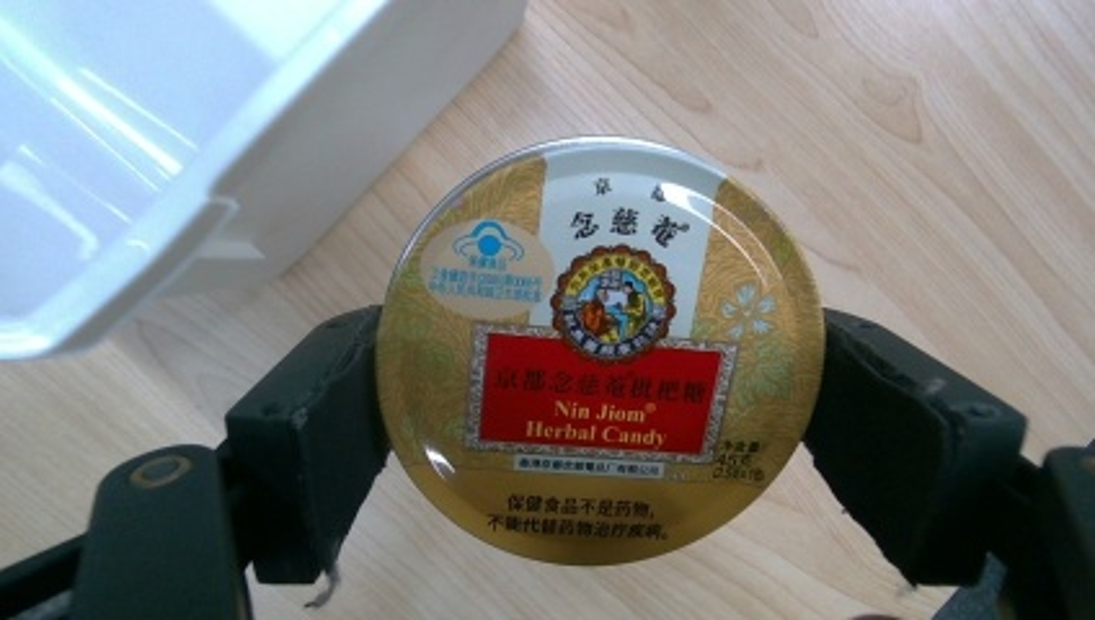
Question: Looking at the picture, what's the actual width of the round candy tin in millimeters? Digits only.
Answer: 59

Question: Could you estimate how far the round candy tin is from the camera in millimeters? Digits only.
Answer: 73

